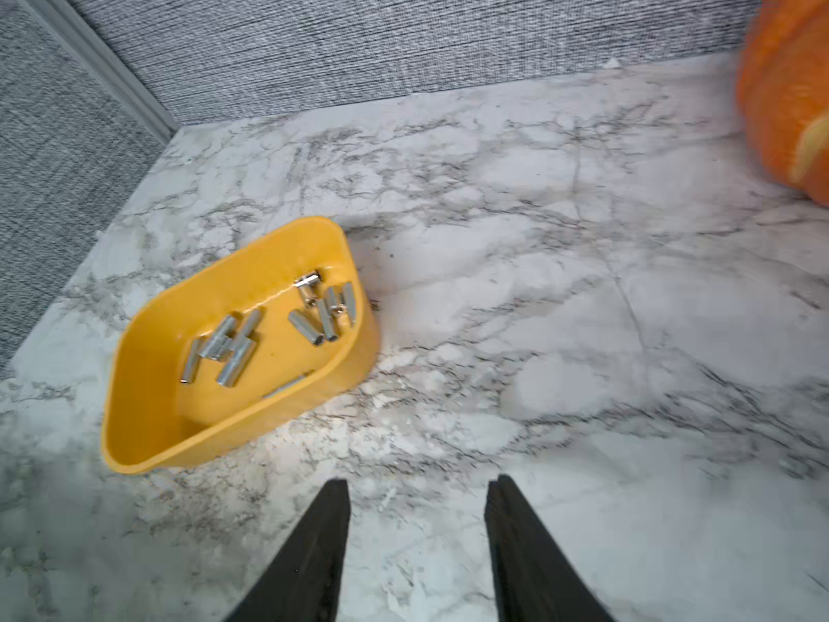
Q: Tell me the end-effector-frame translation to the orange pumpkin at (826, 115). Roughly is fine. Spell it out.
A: Right by twenty-five centimetres, up by nine centimetres, forward by eighteen centimetres
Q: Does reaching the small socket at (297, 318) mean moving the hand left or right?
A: Left
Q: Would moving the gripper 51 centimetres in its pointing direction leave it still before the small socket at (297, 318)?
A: Nope
